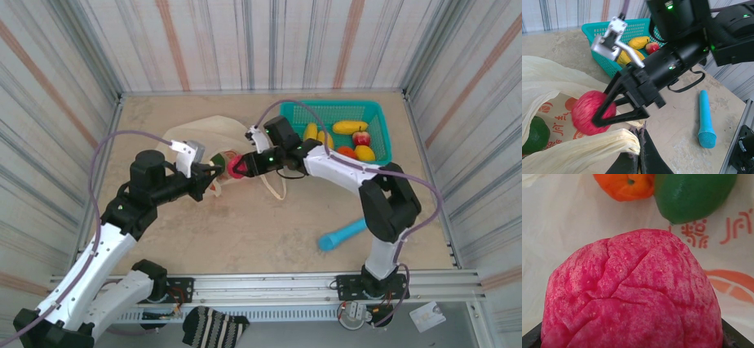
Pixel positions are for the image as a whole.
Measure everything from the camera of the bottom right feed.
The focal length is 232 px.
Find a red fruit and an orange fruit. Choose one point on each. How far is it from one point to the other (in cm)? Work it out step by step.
Red fruit: pixel (633, 307), depth ≈ 6.6 cm
Orange fruit: pixel (625, 174), depth ≈ 23.2 cm
Gap in the image plane ≈ 9.0 cm
Depth gap = 23.2 - 6.6 = 16.6 cm
Total distance = √(gap in the image plane² + depth gap²) = √(9.0² + 16.6²) = 18.9 cm
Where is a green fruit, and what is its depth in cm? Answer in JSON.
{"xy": [695, 183], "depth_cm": 17.9}
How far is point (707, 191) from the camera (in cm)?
17.9
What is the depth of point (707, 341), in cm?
6.6
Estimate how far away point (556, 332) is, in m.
0.068
